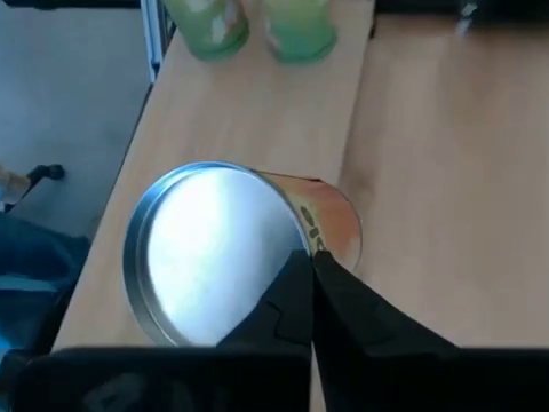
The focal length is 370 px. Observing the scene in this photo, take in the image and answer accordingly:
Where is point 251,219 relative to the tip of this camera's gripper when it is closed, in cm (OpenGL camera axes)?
(-1.7, 1.4, -0.4)

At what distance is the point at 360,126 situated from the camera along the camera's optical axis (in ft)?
1.16

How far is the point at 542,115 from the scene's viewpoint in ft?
1.06

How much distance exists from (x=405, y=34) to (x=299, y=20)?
5.63 inches

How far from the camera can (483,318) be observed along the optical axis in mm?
284

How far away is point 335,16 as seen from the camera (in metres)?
0.34

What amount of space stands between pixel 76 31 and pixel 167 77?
1514mm

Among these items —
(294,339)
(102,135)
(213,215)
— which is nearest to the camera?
(294,339)

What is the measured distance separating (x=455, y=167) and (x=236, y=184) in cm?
27.0

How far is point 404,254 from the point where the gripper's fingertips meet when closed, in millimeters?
224

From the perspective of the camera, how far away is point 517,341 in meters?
0.28

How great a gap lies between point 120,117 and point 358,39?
1204mm

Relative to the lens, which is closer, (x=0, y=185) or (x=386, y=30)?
(x=386, y=30)

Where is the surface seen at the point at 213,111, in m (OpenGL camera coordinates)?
(-0.056, 0.086, -0.336)

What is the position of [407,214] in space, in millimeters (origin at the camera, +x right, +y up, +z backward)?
(114, -7, -319)

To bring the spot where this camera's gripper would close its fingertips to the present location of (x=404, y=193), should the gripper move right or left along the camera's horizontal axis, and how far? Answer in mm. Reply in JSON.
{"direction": "right", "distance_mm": 104}

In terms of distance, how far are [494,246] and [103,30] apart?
1.67 m

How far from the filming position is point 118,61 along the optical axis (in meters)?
1.43

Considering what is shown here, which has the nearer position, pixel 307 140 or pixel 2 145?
pixel 307 140

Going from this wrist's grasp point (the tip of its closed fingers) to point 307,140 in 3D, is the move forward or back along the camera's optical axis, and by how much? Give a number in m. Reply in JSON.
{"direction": "forward", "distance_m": 0.199}

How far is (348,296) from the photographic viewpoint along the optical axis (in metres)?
0.07

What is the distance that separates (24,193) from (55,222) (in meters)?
0.18

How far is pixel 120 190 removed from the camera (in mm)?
326

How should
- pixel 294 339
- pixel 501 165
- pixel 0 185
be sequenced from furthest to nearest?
pixel 0 185 > pixel 501 165 > pixel 294 339

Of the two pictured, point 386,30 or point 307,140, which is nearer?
point 307,140

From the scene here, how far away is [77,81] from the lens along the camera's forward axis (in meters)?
1.43

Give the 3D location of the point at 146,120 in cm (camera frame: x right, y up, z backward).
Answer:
(-12.0, 8.0, -34.6)
